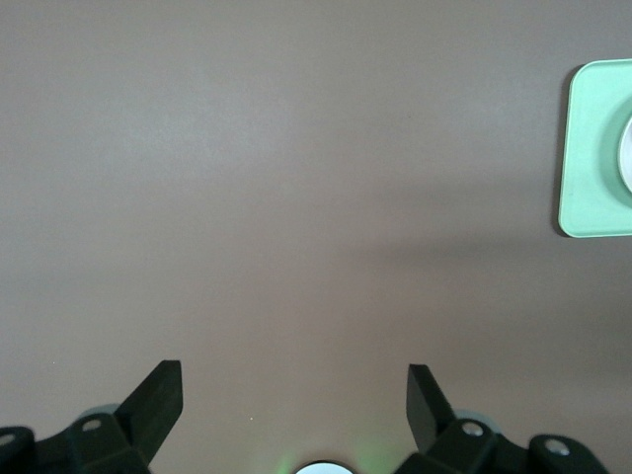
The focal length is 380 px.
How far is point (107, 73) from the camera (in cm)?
58.0
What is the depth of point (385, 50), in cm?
56.8
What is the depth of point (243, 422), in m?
0.71
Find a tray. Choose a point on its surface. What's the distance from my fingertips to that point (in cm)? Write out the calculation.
Where the fingertips would meet: pixel (295, 385), depth ≈ 16.4 cm
Tray: pixel (595, 199), depth ≈ 60.7 cm
Forward = object depth - fingertip depth = 60.7 - 16.4 = 44.3 cm
Right of the fingertips ≈ 45.3 cm
Down from the fingertips ≈ -12.8 cm
Distance = √(forward² + right² + down²) = √(44.3² + 45.3² + (-12.8)²) = 64.6 cm
